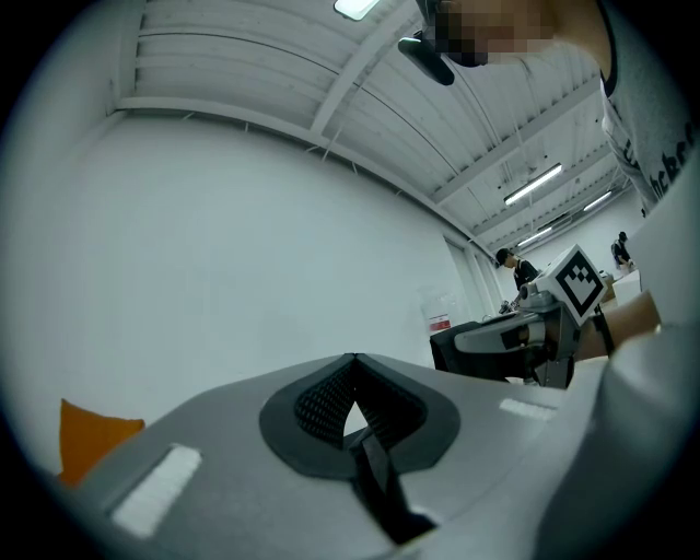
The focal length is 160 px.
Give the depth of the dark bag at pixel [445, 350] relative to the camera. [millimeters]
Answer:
185 mm.
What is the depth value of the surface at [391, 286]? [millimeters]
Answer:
1137 mm.
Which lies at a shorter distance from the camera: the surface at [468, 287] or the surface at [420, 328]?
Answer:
The surface at [420, 328].
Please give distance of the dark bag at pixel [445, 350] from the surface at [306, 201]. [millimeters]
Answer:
1097 mm.
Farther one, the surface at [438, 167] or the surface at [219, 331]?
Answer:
The surface at [438, 167].
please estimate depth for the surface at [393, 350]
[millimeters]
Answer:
924 mm.
